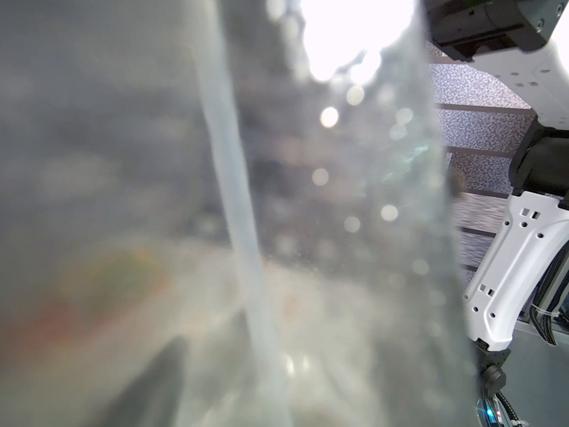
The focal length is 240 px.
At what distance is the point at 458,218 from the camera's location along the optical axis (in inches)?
24.03

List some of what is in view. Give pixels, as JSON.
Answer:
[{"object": "dip tube", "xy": [238, 222]}]

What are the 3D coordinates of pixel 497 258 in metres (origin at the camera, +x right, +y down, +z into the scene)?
(0.281, 0.056, 0.326)

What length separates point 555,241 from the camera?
28.5cm

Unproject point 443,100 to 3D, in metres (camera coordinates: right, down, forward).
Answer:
(0.360, -0.240, 0.555)

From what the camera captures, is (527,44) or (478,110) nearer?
(527,44)

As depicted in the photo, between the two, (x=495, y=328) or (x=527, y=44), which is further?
(x=495, y=328)

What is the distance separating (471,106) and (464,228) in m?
0.268

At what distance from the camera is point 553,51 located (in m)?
0.173

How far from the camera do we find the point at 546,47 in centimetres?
17.5

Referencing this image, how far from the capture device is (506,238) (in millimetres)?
320

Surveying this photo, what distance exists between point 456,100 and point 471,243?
32.4 centimetres

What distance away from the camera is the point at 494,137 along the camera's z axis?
1.784 ft

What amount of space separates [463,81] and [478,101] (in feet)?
0.170

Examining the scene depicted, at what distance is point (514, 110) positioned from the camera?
521mm

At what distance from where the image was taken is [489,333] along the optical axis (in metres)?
0.319
